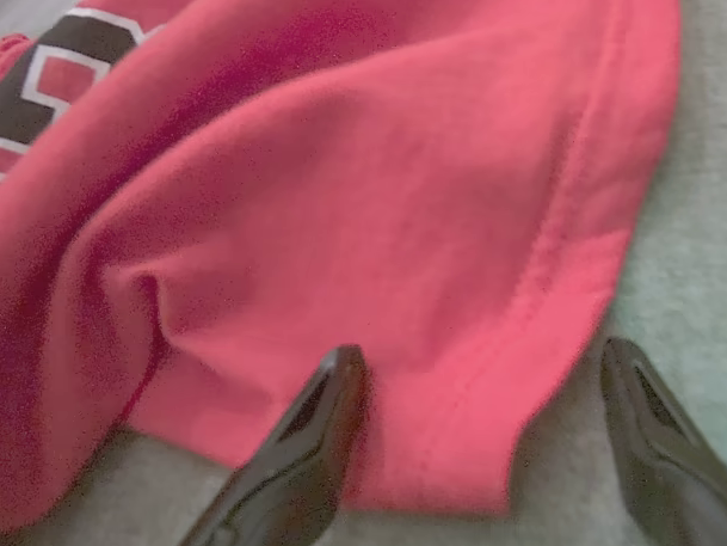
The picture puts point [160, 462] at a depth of 12.2 centimeters.
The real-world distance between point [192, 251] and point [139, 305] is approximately 1.6 centimeters.
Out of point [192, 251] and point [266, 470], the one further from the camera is point [192, 251].
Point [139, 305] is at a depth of 12.8 centimeters.
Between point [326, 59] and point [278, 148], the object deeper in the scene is point [326, 59].
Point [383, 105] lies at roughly 12.5 centimeters from the camera.
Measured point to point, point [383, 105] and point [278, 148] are 2.3 centimeters apart.
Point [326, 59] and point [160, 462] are 9.9 centimeters apart.
